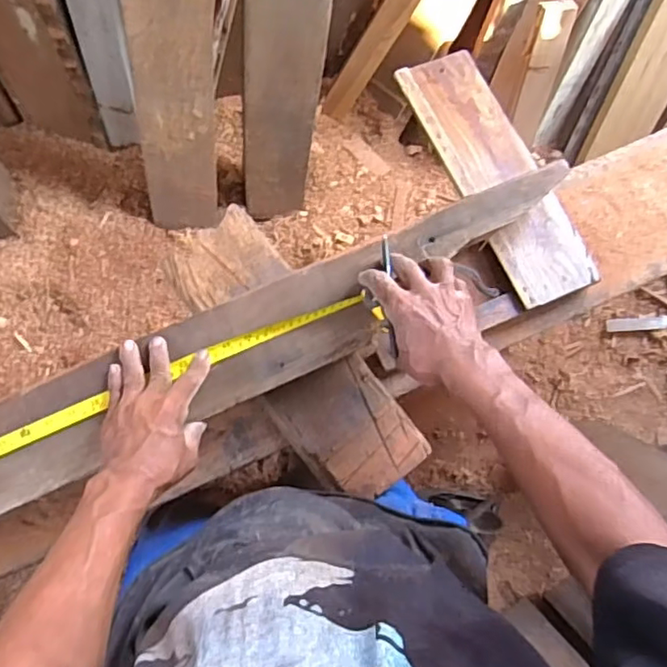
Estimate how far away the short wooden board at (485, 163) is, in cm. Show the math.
Opposite edges: (430, 60), (564, 296)
Physical size: about 37.5 cm
Size in pixels = sqrt((564 - 430)^2 + (296 - 60)^2) = 271 px
Focal length: about 600 px
Distance = focal length * physical size / size in pixels = 600 * 37.5 / 271 = 83.0 cm
